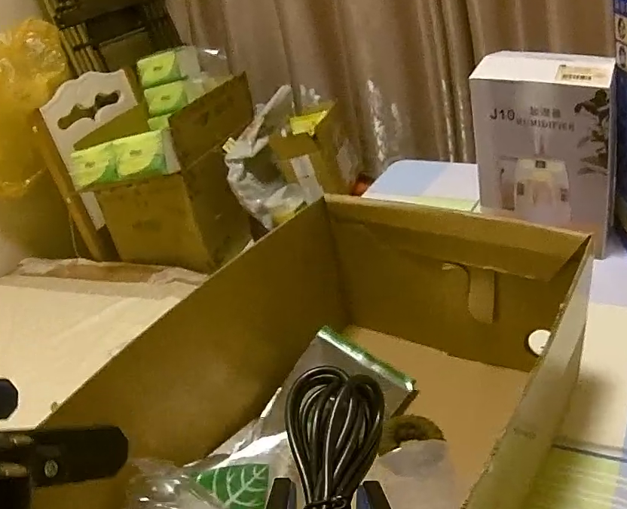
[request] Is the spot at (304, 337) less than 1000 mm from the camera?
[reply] yes
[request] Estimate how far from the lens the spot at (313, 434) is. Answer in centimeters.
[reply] 11.5 cm or so.
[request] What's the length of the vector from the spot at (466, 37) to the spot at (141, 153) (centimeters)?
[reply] That's roughly 92.8 cm.
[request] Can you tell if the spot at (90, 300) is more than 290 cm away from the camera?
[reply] no
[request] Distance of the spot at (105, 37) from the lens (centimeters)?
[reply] The depth is 164.3 cm.
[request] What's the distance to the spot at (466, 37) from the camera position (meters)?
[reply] About 1.454 m.
